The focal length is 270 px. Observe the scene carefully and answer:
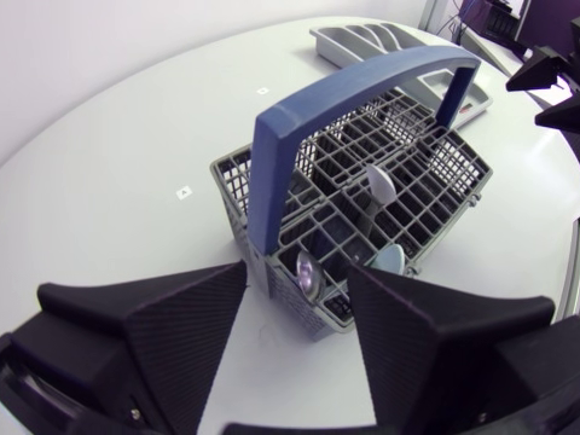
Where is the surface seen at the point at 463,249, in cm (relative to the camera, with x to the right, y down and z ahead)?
(22.1, 4.5, 30.0)

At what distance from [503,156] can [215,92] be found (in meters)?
0.55

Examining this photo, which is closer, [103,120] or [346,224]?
[346,224]

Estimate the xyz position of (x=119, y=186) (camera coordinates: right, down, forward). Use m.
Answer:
(-0.235, -0.037, 0.321)

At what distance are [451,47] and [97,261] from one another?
0.40 m

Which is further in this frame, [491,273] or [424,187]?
[491,273]

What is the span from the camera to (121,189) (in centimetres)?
32.0

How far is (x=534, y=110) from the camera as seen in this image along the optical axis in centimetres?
53.8

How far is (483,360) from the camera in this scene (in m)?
0.04

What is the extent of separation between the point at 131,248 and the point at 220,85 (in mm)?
324

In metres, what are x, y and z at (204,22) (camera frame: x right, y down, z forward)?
(-0.209, -0.447, 0.498)

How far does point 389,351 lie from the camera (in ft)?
0.21

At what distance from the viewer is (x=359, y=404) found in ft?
0.70

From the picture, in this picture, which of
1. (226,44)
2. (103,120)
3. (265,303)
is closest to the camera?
(265,303)

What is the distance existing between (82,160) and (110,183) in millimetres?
94

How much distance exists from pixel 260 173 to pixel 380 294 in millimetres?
69

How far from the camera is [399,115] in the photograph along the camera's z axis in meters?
0.23

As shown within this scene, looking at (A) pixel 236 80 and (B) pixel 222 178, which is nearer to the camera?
(B) pixel 222 178

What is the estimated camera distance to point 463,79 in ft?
0.55

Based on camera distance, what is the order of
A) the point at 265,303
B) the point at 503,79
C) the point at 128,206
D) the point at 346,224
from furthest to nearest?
the point at 503,79 > the point at 128,206 > the point at 265,303 > the point at 346,224

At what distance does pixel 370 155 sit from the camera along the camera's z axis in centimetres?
20.3

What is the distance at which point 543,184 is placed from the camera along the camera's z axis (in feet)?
1.23

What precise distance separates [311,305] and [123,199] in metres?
0.29
